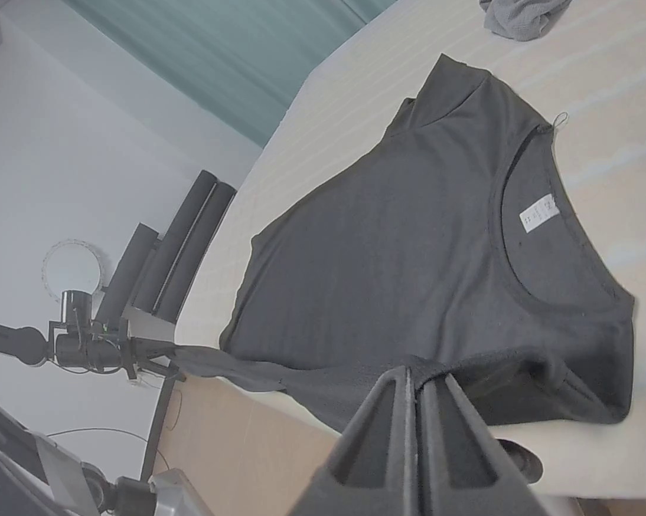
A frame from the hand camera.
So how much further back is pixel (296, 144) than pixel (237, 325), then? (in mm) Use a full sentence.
Relative to the camera, pixel (296, 144) is deeper than pixel (237, 325) by 317 mm.
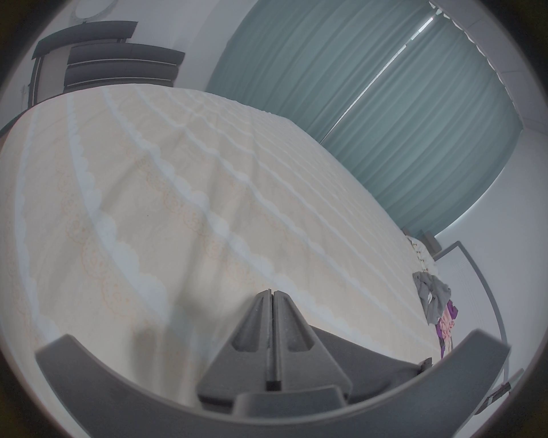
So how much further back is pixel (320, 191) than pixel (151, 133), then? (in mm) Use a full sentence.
Relative to the camera, pixel (320, 191) is deeper than pixel (151, 133) by 190 mm.
